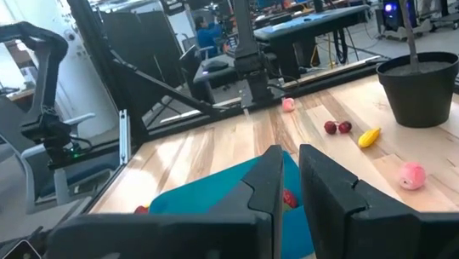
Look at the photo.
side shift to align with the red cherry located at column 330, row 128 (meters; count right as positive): 0.111
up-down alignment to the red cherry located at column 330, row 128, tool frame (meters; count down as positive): 0.162
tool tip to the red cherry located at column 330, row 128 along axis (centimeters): 37.1
